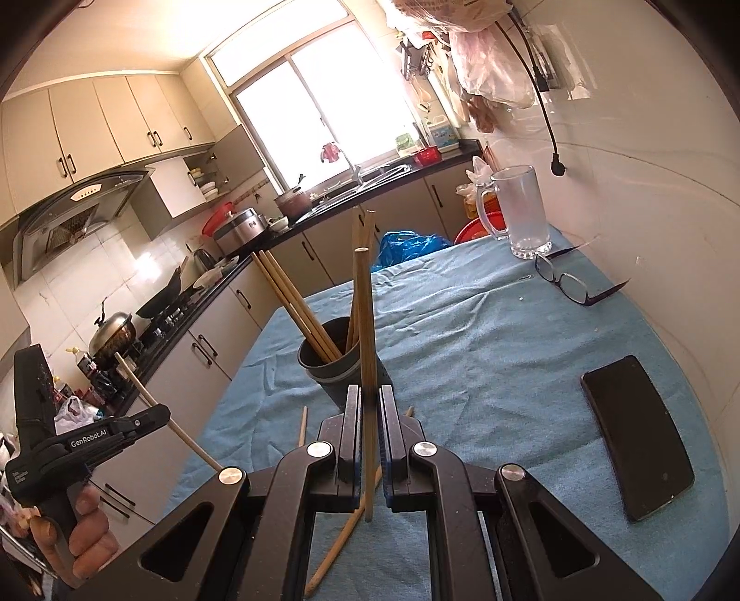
What's the z-distance of the point at (380, 307) from the camera?
a. 251.0 cm b. 51.9 cm c. 114.2 cm d. 23.6 cm
b.
Checking: how far is the point at (381, 534) from my camera right now?
a. 20.2 cm b. 36.0 cm
a.
checking depth order, the point at (302, 151) or the point at (534, 280) nearer the camera?
a. the point at (302, 151) b. the point at (534, 280)
b.
